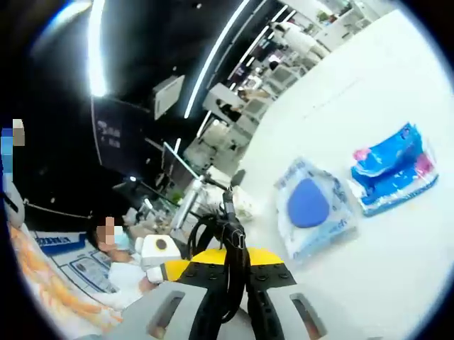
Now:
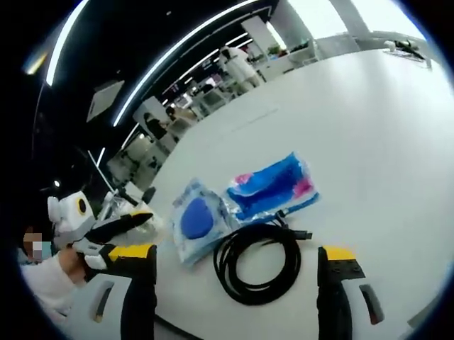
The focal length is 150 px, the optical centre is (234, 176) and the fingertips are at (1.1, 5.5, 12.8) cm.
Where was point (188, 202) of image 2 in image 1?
[294, 183]
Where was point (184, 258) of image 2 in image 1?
[293, 252]
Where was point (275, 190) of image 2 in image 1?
[398, 168]
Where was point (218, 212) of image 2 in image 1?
[336, 196]
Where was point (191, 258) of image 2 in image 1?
[303, 252]
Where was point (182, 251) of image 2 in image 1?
[291, 243]
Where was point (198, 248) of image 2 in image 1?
[312, 240]
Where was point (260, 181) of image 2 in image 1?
[383, 158]
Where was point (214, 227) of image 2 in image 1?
[332, 215]
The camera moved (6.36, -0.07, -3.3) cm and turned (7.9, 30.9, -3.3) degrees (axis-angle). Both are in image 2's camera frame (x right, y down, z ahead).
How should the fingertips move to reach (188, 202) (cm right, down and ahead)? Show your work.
Same point in image 1: (294, 183)
Lens distortion: too large to triangulate
Depth by eye ≈ 34.8 cm
Right of the camera ≈ -11.1 cm
Down from the camera ≈ 6.2 cm
From the fingertips = (right, down, depth) − fingertips = (-11.1, 6.2, 34.8) − (1.1, 5.5, 12.8) = (-12.2, 0.7, 22.0) cm
Between the fingers? no
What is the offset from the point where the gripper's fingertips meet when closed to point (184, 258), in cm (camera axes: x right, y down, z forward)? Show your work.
Same point in image 1: (293, 252)
Lens distortion: too large to triangulate
Depth by eye ≈ 22.1 cm
Right of the camera ≈ -8.7 cm
Down from the camera ≈ 14.3 cm
From the fingertips = (right, down, depth) − fingertips = (-8.7, 14.3, 22.1) − (1.1, 5.5, 12.8) = (-9.8, 8.8, 9.3) cm
Between the fingers? no
